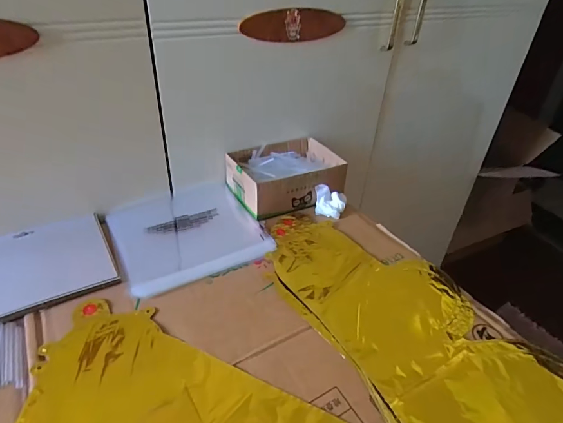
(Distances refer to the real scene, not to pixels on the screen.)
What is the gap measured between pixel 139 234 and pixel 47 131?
0.670ft

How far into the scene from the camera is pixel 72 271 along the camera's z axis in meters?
0.603

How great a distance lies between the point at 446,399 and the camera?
16.05 inches

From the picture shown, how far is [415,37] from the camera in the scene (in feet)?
2.494

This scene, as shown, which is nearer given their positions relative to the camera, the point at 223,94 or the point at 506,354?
the point at 506,354

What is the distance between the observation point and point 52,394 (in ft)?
1.261

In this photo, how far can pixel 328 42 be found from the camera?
2.442 ft

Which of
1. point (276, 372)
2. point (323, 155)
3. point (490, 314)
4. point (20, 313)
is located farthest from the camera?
point (323, 155)

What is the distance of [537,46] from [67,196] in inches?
107.76

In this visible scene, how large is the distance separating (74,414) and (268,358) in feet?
0.650

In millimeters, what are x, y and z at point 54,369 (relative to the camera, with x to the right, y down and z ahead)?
(-241, 168, 406)

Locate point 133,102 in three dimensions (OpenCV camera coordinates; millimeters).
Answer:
(-254, -187, 654)

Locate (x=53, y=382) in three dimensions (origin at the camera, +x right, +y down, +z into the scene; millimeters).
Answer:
(-235, 176, 395)

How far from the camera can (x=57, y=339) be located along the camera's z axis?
43.6cm

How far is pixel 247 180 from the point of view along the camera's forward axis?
627 millimetres

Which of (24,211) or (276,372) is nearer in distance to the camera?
(276,372)

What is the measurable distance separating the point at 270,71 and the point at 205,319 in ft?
1.714

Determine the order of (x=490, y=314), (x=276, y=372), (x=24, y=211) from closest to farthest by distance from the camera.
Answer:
(x=276, y=372) → (x=490, y=314) → (x=24, y=211)

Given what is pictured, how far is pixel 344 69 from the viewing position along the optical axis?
2.489 feet

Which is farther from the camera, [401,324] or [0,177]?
[0,177]

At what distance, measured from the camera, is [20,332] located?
0.442m

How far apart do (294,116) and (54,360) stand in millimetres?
598

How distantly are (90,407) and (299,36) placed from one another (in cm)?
59.6
